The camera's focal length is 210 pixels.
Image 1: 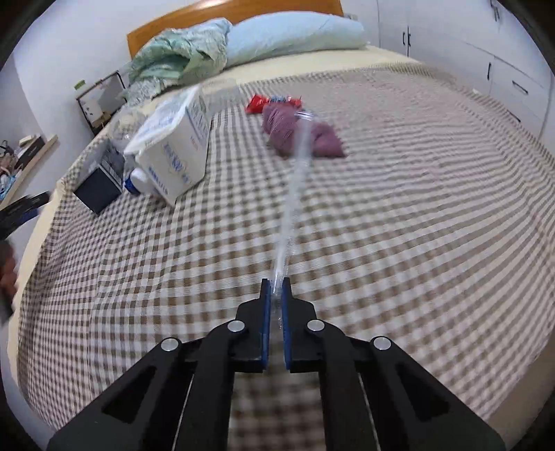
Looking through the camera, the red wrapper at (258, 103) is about 0.328 meters away.
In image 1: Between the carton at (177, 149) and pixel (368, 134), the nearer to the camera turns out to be the carton at (177, 149).
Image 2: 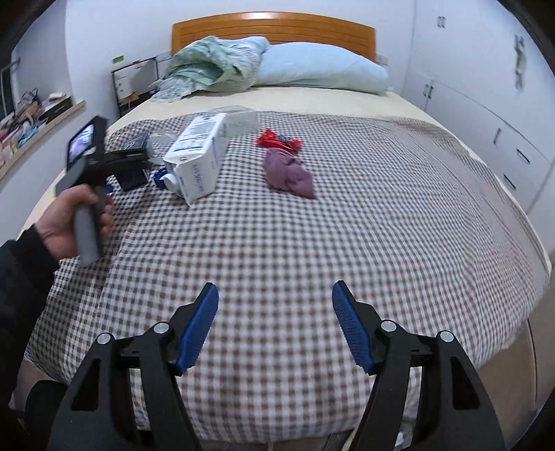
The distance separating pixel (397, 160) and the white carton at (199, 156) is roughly 0.453 meters.
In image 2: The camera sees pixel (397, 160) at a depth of 0.451 meters.
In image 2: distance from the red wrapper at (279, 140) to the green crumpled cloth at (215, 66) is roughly 0.721 meters
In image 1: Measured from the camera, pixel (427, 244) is 0.140 meters away.
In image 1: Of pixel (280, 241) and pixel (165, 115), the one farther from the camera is pixel (165, 115).
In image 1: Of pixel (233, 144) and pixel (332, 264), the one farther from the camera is pixel (233, 144).
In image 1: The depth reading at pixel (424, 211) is 0.160 meters.
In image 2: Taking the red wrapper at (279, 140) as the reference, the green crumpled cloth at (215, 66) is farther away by 0.318 meters.
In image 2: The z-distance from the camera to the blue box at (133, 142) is 0.343 meters.
